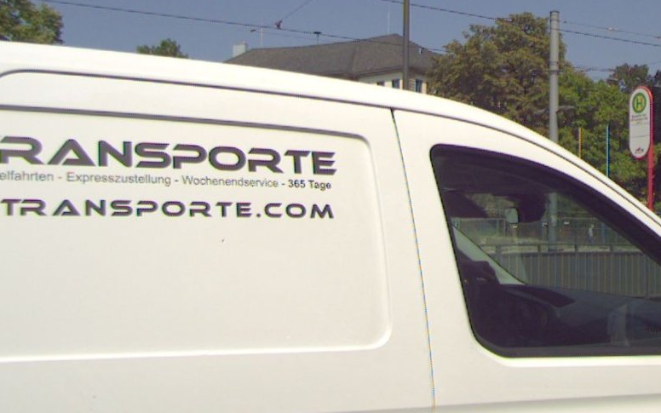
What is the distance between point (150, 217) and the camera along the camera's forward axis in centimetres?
176

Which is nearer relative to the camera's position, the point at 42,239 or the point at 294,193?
the point at 42,239

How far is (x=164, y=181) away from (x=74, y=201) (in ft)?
0.65

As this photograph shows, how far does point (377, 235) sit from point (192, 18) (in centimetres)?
62

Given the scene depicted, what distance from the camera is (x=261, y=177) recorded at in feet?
6.17

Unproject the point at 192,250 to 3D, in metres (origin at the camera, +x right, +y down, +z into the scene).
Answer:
(-0.28, 0.09, 1.84)

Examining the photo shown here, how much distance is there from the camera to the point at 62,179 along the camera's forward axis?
1727mm

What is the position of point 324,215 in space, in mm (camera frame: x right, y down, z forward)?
(-7, 18, 1927)

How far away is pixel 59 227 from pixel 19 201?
13 centimetres

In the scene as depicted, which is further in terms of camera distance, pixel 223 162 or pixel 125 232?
pixel 223 162

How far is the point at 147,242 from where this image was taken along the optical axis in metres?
1.72

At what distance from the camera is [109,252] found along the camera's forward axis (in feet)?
5.93

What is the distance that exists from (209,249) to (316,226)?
0.27 meters

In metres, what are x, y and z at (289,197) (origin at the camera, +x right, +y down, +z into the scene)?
(-0.09, -0.02, 1.94)

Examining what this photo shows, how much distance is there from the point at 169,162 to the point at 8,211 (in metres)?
0.31

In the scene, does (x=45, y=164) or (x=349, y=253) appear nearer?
(x=45, y=164)

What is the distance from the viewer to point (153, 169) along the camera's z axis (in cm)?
180

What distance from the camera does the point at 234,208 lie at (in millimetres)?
1817

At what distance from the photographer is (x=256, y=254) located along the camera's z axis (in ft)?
5.82

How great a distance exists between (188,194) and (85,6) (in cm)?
43

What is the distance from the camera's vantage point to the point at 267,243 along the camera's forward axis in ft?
5.90
